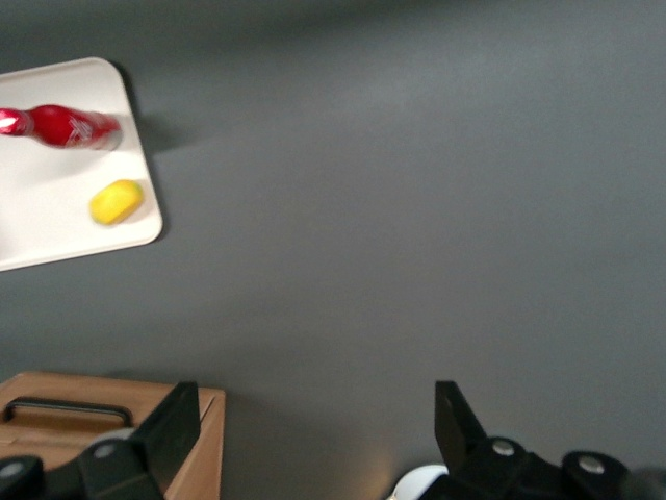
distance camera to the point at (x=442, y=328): 65.2 cm
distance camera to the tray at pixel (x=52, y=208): 57.9 cm
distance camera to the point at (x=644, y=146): 59.7 cm
